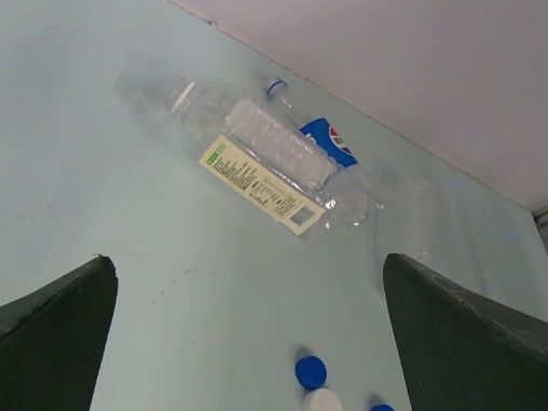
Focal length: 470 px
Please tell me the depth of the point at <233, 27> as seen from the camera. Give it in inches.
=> about 27.3 inches
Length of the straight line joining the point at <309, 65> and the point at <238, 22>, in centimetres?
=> about 13.1 centimetres
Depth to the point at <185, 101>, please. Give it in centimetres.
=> about 54.8 centimetres
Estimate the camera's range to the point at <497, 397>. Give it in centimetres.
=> about 8.1 centimetres
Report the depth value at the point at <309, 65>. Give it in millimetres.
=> about 744 millimetres
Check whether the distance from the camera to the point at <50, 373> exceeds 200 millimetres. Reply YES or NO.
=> NO
